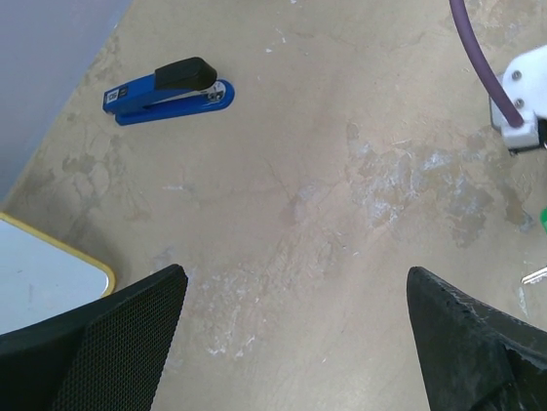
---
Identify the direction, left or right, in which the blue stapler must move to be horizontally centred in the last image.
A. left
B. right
B. right
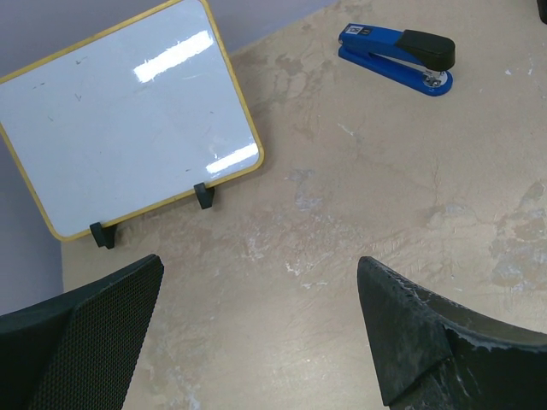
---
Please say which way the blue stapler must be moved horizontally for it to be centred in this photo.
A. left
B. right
A. left
